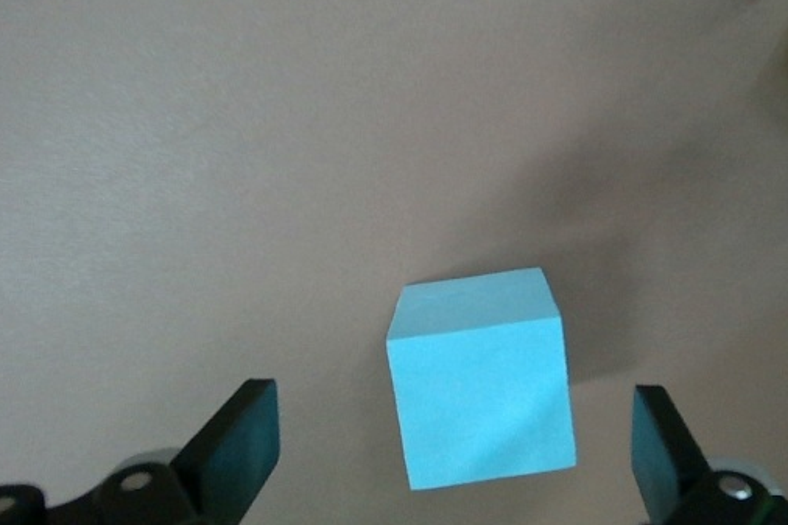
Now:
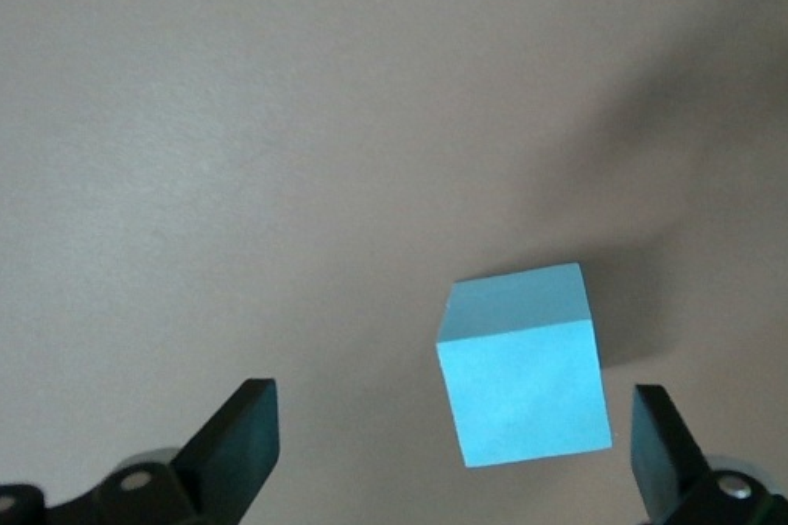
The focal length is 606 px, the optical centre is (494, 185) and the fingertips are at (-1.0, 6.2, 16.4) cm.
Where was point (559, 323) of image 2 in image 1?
[524, 321]
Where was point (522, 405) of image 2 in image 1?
[479, 416]
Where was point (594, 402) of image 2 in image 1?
[559, 413]
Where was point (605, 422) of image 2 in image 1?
[570, 436]
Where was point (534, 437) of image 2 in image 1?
[491, 452]
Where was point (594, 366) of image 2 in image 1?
[561, 372]
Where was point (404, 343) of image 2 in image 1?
[345, 352]
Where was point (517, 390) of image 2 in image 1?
[475, 398]
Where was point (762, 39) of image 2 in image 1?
[731, 45]
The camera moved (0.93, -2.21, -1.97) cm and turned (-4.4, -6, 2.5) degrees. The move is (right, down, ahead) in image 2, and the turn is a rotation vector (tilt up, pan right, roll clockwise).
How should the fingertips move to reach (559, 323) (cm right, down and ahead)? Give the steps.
Match in image 1: (524, 321)
Lens distortion: small
With the camera's turn undone = (524, 321) rotated by (4.4, 6, -2.5) degrees = (592, 271)
Parallax in y = 271 − 323 = -52 px
Pixels from centre = 271 − 185 = 86 px
Depth = (focal length × move down − pixels from centre × move ahead) ÷ parallax = (606 × (-2.21) − 86 × (-1.97)) ÷ (-52) = (-1339.26 − (-169.42)) ÷ (-52) = -1169.84 ÷ (-52) = 22.5 cm
Right of the camera = (x − centre x) × depth ÷ focal length = (559 − 494) × 22.5 ÷ 606 = 2.4 cm
Down from the camera = (y − centre y) × depth ÷ focal length = (323 − 185) × 22.5 ÷ 606 = 5.1 cm
From the fingertips = (right, down, depth) − fingertips = (2.4, 5.1, 22.5) − (-1.0, 6.2, 16.4) = (3.4, -1.1, 6.1) cm
Is that point where the fingertips would close? no
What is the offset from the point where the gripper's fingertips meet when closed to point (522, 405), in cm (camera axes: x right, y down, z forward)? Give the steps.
Match in image 1: (479, 416)
Lens distortion: small
With the camera's turn undone = (479, 416) rotated by (4.4, 6, -2.5) degrees = (551, 364)
Parallax in y = 364 − 405 = -41 px
Pixels from centre = 364 − 185 = 179 px
Depth = (focal length × move down − pixels from centre × move ahead) ÷ parallax = (606 × (-2.21) − 179 × (-1.97)) ÷ (-41) = (-1339.26 − (-352.63)) ÷ (-41) = -986.63 ÷ (-41) = 24.1 cm
Right of the camera = (x − centre x) × depth ÷ focal length = (522 − 494) × 24.1 ÷ 606 = 1.1 cm
Down from the camera = (y − centre y) × depth ÷ focal length = (405 − 185) × 24.1 ÷ 606 = 8.7 cm
From the fingertips = (right, down, depth) − fingertips = (1.1, 8.7, 24.1) − (-1.0, 6.2, 16.4) = (2.1, 2.5, 7.7) cm
Is that point where the fingertips would close? no
